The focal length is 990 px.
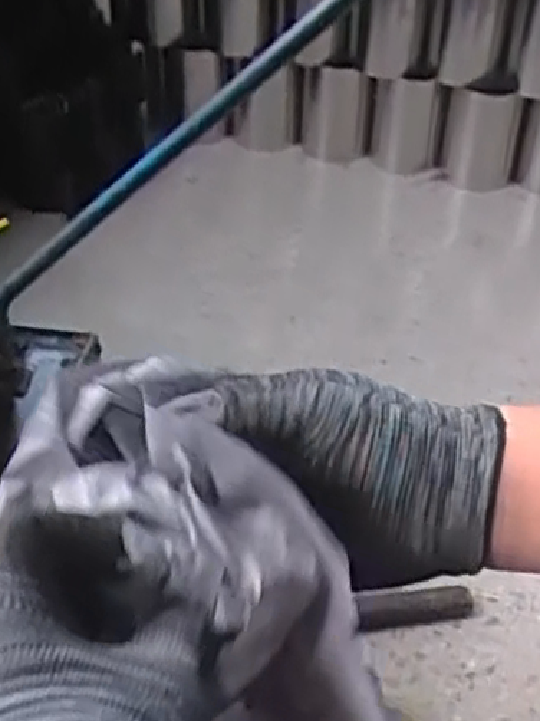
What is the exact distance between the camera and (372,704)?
337 millimetres

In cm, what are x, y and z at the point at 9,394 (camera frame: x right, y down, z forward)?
(-18.7, 2.5, 71.7)

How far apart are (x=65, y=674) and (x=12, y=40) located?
1.336m

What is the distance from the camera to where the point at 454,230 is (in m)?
1.494

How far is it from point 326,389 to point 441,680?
0.606m

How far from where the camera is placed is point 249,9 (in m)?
1.551

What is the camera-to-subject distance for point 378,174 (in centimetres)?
163.3

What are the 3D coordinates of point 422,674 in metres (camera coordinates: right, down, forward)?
(0.141, 0.289, 0.892)

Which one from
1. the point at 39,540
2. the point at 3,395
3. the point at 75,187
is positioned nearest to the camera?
the point at 39,540

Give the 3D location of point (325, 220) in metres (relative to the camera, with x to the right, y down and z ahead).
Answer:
(0.087, -0.217, 1.557)

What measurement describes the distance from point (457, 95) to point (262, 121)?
32.4 centimetres

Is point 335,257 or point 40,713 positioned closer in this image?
point 40,713

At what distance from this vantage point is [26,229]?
1461mm

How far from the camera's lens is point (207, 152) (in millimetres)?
1646

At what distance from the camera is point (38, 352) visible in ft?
2.780

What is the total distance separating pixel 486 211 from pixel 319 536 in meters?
1.269

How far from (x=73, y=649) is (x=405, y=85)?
1374 mm

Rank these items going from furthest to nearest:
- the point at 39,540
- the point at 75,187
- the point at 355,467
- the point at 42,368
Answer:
1. the point at 75,187
2. the point at 42,368
3. the point at 355,467
4. the point at 39,540

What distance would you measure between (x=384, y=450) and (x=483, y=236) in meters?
1.174

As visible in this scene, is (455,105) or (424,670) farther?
(455,105)

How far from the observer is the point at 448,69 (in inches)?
62.48

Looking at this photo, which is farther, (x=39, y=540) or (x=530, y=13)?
(x=530, y=13)

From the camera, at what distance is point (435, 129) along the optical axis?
1.588 meters
